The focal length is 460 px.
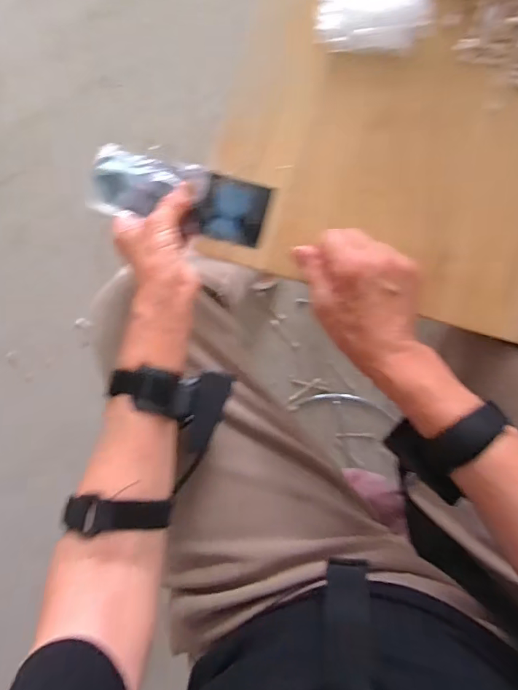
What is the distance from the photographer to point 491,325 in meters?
0.407

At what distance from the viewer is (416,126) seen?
39.8 centimetres

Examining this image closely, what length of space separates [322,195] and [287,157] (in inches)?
1.95

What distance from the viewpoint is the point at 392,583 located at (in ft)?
1.179

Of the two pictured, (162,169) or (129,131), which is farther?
(129,131)

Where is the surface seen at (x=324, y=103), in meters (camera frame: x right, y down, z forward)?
(0.061, -0.224, 0.407)

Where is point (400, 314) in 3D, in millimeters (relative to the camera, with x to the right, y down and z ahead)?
(109, -26, 364)

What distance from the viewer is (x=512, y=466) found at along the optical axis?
0.318m

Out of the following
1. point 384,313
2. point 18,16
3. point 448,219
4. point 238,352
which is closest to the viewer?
point 384,313

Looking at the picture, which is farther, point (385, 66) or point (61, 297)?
point (61, 297)

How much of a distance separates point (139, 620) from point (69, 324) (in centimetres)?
84.7

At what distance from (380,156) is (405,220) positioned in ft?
0.204

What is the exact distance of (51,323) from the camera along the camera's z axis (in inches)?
39.95

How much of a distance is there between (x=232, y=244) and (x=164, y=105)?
745 mm

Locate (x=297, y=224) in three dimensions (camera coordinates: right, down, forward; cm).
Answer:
(3.6, -11.5, 42.6)

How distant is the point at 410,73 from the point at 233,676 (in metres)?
0.514

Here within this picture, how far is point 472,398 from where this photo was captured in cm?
34.5

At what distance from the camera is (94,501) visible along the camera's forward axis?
0.327 meters

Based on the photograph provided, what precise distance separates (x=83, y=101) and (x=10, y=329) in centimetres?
54.2

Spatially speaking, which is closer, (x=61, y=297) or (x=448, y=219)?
(x=448, y=219)

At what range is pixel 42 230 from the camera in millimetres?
986

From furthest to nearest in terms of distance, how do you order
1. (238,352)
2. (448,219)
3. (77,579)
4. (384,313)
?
(238,352), (448,219), (384,313), (77,579)

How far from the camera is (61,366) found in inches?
40.91
